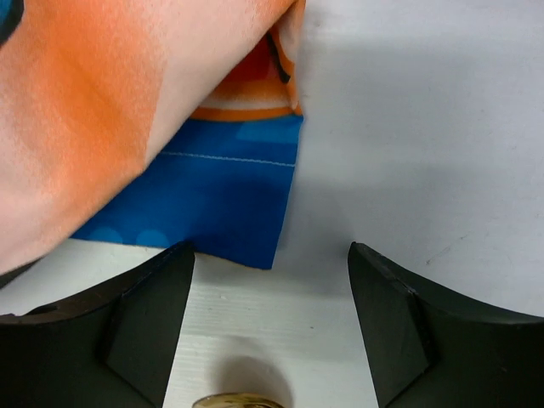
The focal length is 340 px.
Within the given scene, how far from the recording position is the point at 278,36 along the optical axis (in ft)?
0.372

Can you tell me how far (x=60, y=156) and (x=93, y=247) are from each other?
0.179 feet

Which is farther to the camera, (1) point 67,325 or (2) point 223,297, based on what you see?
(2) point 223,297

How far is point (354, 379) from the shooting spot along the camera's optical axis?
0.172m

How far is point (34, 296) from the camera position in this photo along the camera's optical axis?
16.7 centimetres

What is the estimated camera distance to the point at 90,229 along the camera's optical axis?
0.151 metres

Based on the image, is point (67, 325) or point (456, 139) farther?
point (456, 139)

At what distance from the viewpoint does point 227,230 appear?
0.484ft

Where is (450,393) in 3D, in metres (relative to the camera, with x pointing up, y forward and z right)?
(-0.038, 0.066, 0.036)

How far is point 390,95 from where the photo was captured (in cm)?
12.7

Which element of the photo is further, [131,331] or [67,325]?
[131,331]

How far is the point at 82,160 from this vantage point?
11.6 centimetres

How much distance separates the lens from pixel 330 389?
0.575 feet

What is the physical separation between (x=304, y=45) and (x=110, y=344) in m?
0.114

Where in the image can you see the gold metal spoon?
(229, 399)

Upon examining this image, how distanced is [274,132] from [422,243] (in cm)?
8.1

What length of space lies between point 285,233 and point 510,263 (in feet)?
0.332

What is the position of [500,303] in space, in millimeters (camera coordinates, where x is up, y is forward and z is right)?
(-47, 154, 107)
